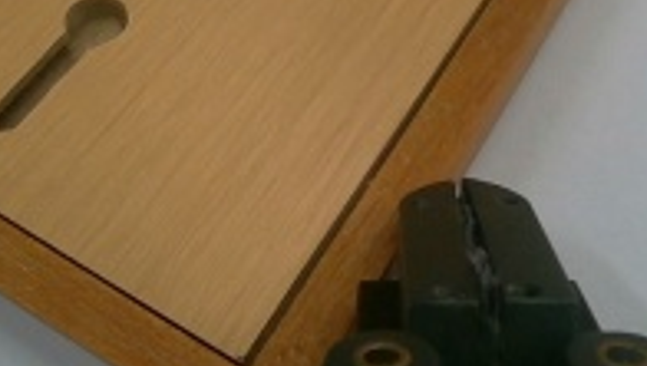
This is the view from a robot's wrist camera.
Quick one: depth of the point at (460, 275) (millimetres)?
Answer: 74 mm
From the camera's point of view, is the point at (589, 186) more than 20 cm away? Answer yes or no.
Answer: no
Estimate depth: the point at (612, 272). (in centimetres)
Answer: 11.9 cm
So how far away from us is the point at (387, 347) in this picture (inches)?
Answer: 2.7 in
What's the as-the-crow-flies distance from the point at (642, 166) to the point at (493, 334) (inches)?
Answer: 2.9 in
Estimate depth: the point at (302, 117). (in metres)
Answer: 0.101 m
